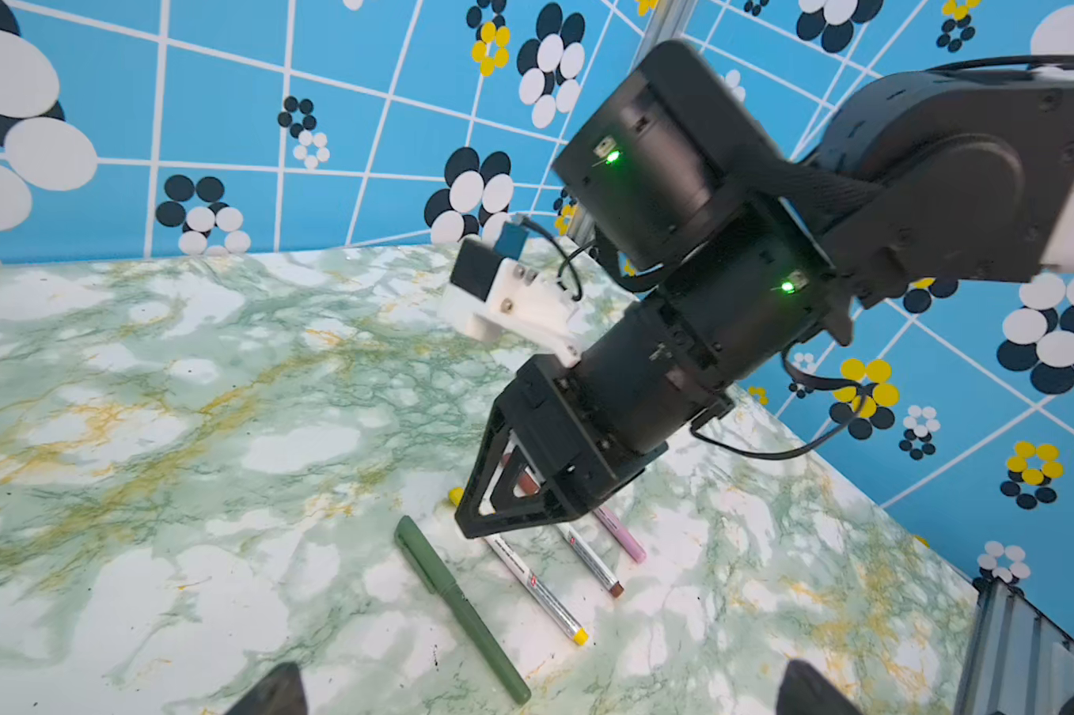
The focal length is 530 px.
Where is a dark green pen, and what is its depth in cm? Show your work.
Pixel: (419, 550)
Edge pixels: (398, 524), (526, 701)
Size in pixels = √((526 - 398)² + (701 - 524)²) = 218 px
Real size ≈ 13.5 cm
Distance from the camera = focal length · real size / size in pixels = 530 · 13.5 / 218 = 32.8 cm
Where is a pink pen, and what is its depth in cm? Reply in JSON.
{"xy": [629, 544], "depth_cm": 44.1}
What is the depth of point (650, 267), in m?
0.224
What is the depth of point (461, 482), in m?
0.433
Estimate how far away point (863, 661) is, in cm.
45.1
